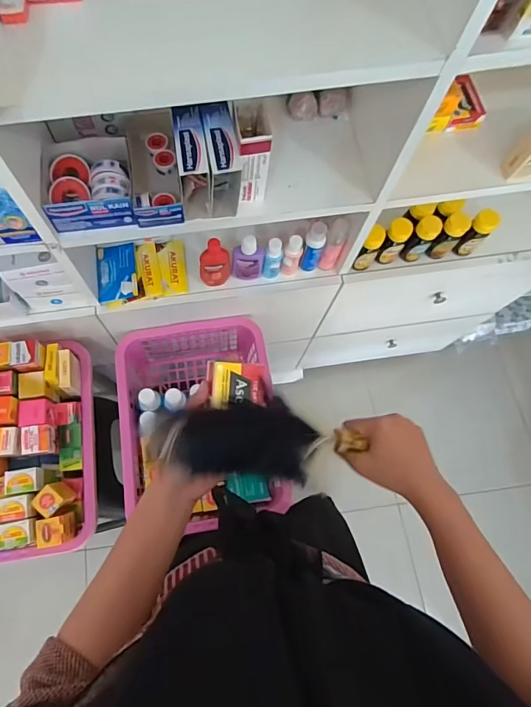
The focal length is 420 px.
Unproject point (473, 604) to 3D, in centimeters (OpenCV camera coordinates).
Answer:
(18.9, 23.0, 40.6)

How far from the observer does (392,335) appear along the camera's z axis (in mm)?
1277

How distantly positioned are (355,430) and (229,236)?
0.535 meters

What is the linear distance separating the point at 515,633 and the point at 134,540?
343mm

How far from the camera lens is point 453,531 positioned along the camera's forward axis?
0.427 m

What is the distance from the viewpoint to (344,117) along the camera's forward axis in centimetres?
68.3

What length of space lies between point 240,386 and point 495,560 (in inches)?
11.41

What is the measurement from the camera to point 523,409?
1.520 meters

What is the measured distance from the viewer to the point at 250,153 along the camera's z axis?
20.88 inches

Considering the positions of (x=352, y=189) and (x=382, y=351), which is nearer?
(x=352, y=189)

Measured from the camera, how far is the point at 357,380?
1445 mm

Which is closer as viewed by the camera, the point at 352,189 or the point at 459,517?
the point at 459,517

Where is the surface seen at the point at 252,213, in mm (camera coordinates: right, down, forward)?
(-22, -209, 618)

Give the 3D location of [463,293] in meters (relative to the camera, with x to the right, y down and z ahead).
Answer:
(0.447, -0.139, 1.006)

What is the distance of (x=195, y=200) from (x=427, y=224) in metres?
0.429

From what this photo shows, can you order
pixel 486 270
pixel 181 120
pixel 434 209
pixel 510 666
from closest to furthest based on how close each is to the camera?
pixel 510 666 → pixel 181 120 → pixel 434 209 → pixel 486 270

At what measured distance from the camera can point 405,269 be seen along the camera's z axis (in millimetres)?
910

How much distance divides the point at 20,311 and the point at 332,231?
0.592m

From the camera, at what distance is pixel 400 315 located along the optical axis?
105.3 centimetres

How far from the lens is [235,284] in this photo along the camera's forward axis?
0.830m

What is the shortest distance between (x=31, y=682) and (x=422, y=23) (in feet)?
2.383

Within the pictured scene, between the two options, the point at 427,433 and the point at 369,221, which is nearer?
the point at 369,221

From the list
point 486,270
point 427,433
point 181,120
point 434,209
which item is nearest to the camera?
point 181,120
